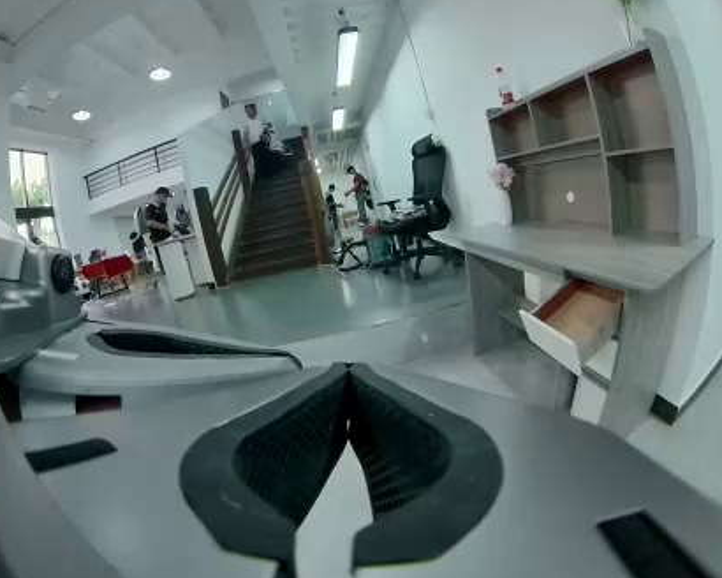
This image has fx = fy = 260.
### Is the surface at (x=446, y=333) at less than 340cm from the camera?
yes

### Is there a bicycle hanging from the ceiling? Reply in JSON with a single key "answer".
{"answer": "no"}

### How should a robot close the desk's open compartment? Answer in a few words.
Push its front panel straight in.

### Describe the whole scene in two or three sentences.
This is a bright indoor space with white walls, a shiny floor and a dark staircase leading to an upper level. A grey desk with shelves stands on the right near a black office chair, and several people are in the background. The dark-tipped gripper fills the foreground.

